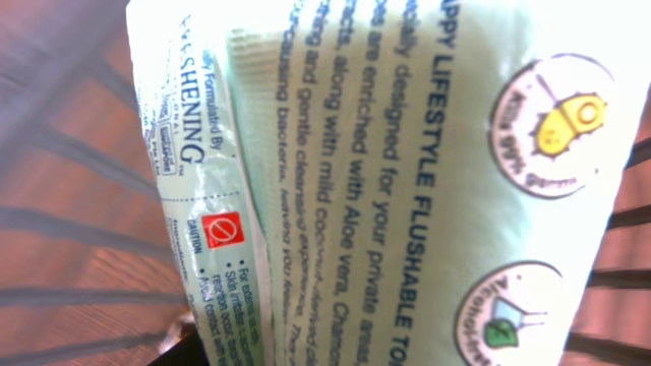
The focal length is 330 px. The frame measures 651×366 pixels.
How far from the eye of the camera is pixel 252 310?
71 millimetres

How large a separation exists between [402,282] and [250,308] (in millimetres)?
35

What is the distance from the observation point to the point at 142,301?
24.2cm

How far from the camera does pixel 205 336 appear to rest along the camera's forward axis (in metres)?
0.067

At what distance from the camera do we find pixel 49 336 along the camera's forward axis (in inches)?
7.06

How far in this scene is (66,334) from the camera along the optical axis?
0.623 feet

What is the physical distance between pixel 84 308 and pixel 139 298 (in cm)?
4.3

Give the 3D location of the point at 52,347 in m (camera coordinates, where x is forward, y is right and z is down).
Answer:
(0.184, -0.154, 0.092)

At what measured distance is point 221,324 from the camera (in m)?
0.067

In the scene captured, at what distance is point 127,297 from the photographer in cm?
22.6

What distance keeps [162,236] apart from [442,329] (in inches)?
9.04

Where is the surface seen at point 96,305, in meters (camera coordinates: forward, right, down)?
(0.203, -0.143, 0.076)

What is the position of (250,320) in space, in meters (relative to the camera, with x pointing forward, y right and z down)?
(0.071, -0.016, 0.029)

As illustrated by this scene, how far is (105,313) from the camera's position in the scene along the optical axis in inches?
8.36

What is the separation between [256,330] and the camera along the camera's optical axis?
0.234 feet
